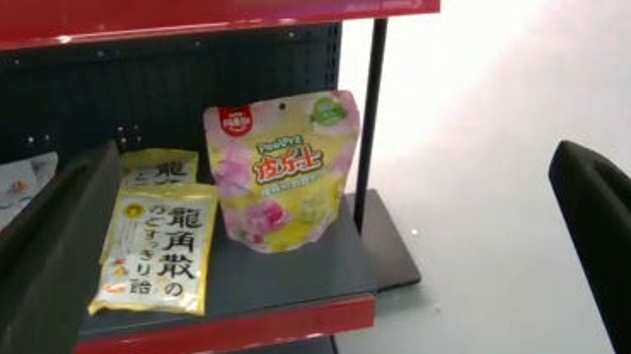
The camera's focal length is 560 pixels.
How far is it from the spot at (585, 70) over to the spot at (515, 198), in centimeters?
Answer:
approx. 75.4cm
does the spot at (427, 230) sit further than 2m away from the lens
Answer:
no
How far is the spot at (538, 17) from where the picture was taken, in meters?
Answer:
approx. 2.237m
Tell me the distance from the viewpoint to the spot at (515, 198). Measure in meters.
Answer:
approx. 1.540m
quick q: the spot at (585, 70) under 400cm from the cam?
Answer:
yes
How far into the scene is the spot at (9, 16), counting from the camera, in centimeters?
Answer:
approx. 33.2cm
